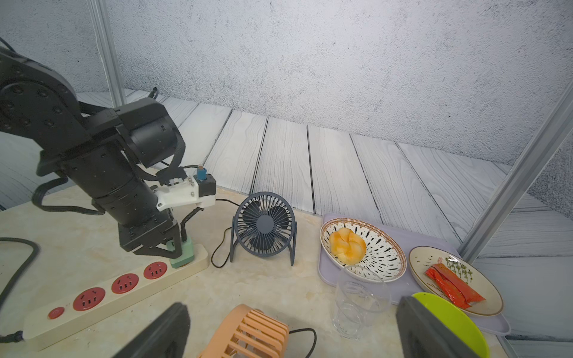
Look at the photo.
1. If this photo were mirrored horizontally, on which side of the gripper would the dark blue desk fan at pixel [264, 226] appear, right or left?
Right
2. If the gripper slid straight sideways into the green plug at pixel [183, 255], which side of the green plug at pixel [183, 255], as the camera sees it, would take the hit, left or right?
Right
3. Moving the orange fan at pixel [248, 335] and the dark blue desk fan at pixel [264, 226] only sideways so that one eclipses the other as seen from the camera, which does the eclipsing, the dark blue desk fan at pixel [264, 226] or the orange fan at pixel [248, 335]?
The orange fan
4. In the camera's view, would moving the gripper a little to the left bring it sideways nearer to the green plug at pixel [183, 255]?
Yes
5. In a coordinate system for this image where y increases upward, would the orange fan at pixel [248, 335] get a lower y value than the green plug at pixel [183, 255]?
Yes
